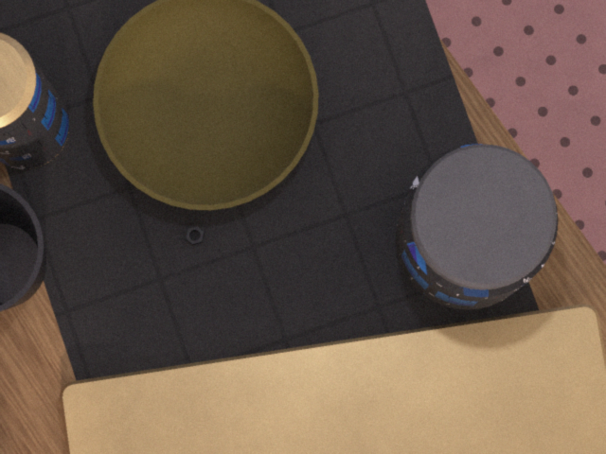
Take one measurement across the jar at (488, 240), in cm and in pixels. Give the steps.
Real size ≈ 8.2 cm
Opposite edges: (420, 172), (528, 280)
Size in pixels = √((528 − 420)² + (280 − 172)²) = 153 px
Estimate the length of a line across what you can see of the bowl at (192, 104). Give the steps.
Real size ≈ 13.0 cm
Opposite edges: (93, 104), (317, 104)
Size in pixels = 317 − 93 = 224 px
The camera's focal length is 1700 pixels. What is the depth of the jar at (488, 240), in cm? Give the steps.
Depth = focal length × real size ÷ size in pixels = 1700 × 8.2 ÷ 153 = 91.1 cm
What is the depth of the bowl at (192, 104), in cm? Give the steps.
Depth = focal length × real size ÷ size in pixels = 1700 × 13.0 ÷ 224 = 98.7 cm
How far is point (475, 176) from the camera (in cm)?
89.7
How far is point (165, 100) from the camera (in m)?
1.013
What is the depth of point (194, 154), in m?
1.008
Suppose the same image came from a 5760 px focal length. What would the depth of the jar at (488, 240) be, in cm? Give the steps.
Depth = focal length × real size ÷ size in pixels = 5760 × 8.2 ÷ 153 = 308.7 cm
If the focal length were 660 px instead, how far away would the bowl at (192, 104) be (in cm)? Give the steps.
Depth = focal length × real size ÷ size in pixels = 660 × 13.0 ÷ 224 = 38.3 cm
